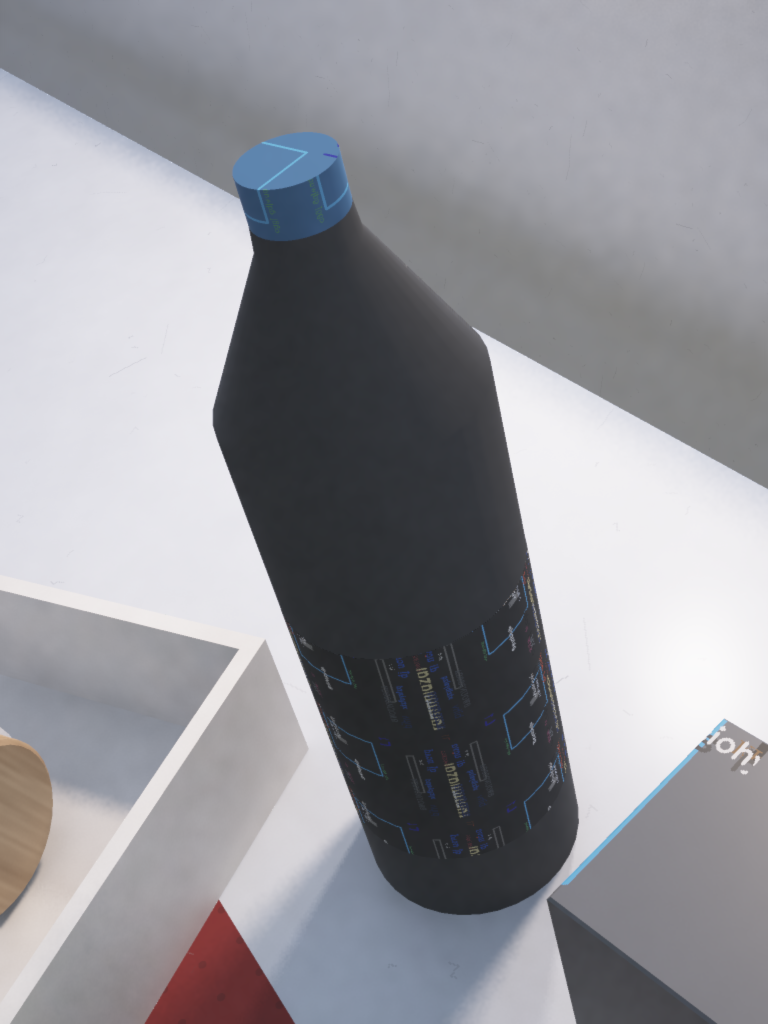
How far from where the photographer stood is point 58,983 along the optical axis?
1.626 ft

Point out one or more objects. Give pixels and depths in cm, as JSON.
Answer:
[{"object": "bottle", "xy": [394, 541], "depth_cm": 41.7}]

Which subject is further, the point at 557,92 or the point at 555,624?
the point at 557,92

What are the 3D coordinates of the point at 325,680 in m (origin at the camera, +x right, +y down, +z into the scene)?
(-0.020, 0.057, 0.477)

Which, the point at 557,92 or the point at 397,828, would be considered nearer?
the point at 397,828

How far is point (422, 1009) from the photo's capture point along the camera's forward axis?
1.736 feet

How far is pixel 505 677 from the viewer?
18.74 inches

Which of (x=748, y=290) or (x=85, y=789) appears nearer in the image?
(x=85, y=789)

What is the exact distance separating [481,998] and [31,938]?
0.632 feet

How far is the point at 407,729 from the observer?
0.476 metres

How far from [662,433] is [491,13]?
0.263m

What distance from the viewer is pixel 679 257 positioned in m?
0.783

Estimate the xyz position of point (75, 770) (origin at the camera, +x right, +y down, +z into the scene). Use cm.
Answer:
(-14.2, 11.9, 64.8)

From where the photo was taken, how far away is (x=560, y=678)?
632 mm

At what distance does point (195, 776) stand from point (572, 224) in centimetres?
44.7

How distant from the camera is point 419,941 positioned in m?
0.550

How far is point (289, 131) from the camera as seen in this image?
108.3cm

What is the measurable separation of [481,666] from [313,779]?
0.180 m
